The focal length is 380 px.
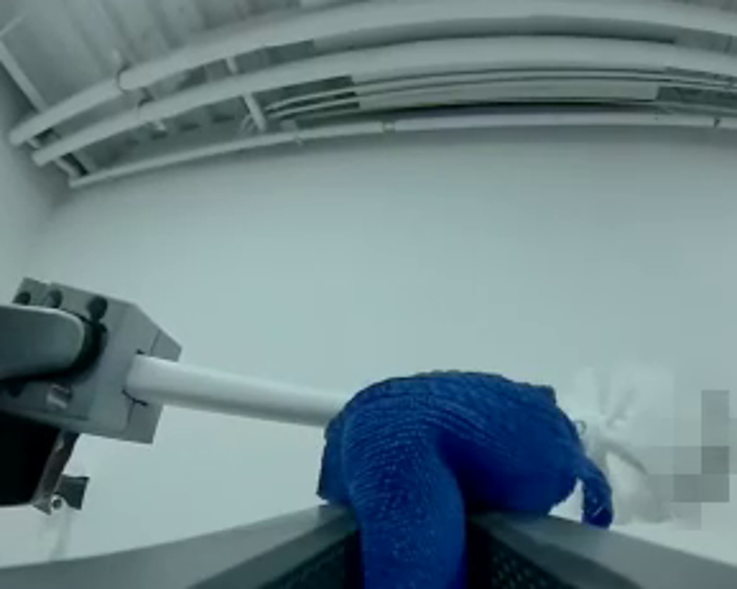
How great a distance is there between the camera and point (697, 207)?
3.465 feet

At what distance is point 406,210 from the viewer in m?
1.343

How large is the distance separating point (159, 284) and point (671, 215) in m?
1.905

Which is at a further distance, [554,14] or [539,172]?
[539,172]

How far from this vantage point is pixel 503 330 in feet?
3.307

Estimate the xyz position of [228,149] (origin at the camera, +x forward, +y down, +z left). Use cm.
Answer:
(172.8, -67.0, 65.7)

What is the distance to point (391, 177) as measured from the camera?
1.454 meters

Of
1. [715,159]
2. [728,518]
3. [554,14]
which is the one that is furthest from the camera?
[715,159]

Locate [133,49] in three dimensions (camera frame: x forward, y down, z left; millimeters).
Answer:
(1684, -1236, 1221)

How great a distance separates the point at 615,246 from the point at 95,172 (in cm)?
264.3

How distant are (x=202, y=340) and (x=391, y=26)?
1.232m

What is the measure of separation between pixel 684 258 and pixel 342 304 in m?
1.099

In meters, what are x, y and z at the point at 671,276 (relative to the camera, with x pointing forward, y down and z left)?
(0.952, -0.066, -0.912)

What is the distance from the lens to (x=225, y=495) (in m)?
0.933

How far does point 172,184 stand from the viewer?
1.823 m

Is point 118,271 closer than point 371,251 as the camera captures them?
No

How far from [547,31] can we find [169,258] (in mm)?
1678

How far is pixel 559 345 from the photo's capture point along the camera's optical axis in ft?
3.085

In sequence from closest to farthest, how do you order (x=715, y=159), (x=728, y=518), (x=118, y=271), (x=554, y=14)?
(x=728, y=518), (x=554, y=14), (x=715, y=159), (x=118, y=271)

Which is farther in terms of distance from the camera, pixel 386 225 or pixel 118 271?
pixel 118 271

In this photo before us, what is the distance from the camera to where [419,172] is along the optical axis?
1438 mm

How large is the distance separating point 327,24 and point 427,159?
0.614 m

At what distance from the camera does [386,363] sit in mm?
1039
